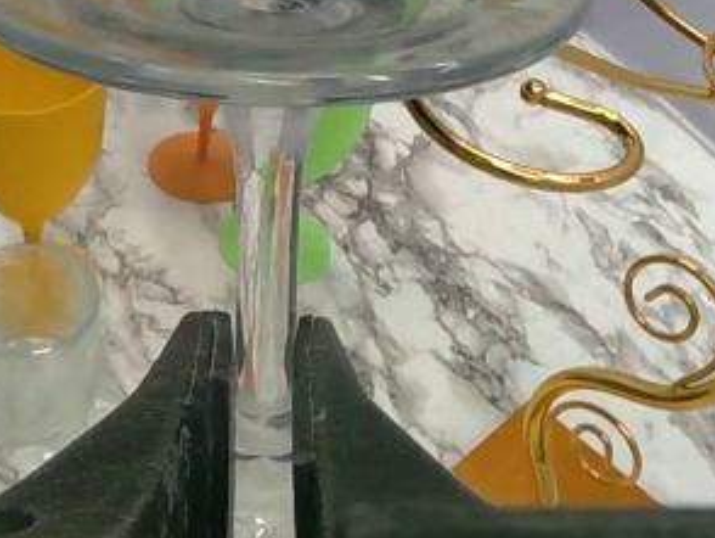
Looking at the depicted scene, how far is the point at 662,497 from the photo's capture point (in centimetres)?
56.0

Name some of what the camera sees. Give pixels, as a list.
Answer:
- stem [266, 232]

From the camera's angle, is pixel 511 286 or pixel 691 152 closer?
pixel 511 286

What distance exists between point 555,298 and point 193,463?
584 mm

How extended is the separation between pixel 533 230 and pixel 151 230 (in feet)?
0.898

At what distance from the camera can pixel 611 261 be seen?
27.29 inches

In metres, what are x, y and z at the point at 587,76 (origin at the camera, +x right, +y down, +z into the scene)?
(0.206, -0.174, 0.862)

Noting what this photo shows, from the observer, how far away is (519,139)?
0.774 m

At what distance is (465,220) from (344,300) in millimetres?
128

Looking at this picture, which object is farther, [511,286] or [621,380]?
[511,286]

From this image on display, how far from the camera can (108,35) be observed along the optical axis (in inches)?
3.58

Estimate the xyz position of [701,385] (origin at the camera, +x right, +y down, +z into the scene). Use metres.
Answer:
(0.116, 0.039, 0.332)

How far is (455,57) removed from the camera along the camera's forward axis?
0.091m

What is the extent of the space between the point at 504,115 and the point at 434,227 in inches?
6.44

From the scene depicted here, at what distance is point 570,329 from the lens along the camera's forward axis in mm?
637

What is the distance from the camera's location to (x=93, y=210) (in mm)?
624

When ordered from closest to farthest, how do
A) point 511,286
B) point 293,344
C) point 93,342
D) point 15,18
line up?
point 15,18, point 293,344, point 93,342, point 511,286

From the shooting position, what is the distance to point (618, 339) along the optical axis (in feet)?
2.097
